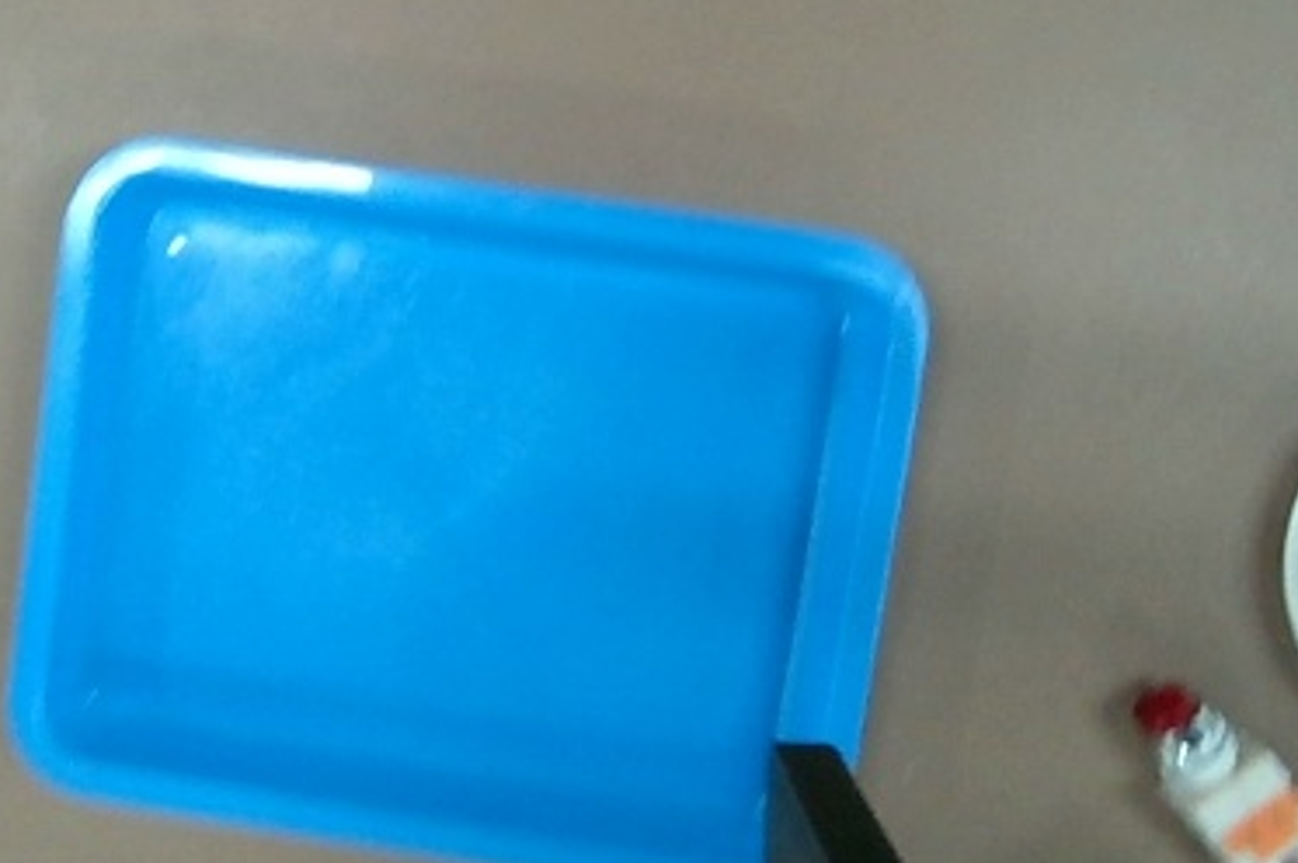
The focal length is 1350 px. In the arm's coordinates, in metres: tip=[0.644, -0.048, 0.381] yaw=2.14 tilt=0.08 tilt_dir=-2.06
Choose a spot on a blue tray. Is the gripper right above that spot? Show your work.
Blue tray: at (478, 502)
Going straight down, the gripper lands at: (467, 441)
Offset right in the picture ≈ 0.004 m
Offset up in the picture ≈ -0.025 m
Picture right, in the arm's axes = (cos(yaw), sin(yaw)) = (cos(2.14), sin(2.14)) = (-0.539, 0.842)
Picture up, in the arm's axes = (-sin(yaw), cos(yaw)) = (-0.842, -0.539)
Move = offset right × picture right + offset up × picture up = 0.004 × (-0.539, 0.842) + (-0.025) × (-0.842, -0.539) = (0.019, 0.017) m
Target = tip + move = (0.644, -0.048) + (0.019, 0.017) = (0.663, -0.031) m
Length of the move = √(0.019² + 0.017²) = 0.025 m
Lined up (within 0.02 m)? 0.025 ≥ 0.02, so no
